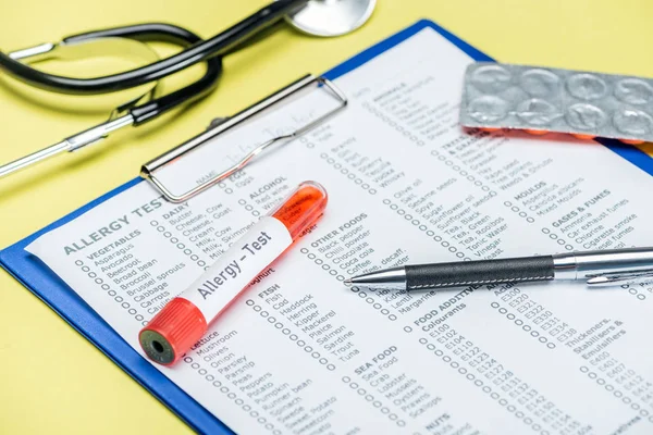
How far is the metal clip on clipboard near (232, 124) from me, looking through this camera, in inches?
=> Around 21.6 in.
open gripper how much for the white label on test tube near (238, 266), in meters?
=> Approximately 0.013 m.
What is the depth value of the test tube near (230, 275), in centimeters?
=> The test tube near (230, 275) sits about 48.4 cm away.
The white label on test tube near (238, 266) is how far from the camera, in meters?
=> 0.487 m from the camera.
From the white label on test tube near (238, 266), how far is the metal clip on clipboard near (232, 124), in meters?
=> Best guess: 0.080 m.
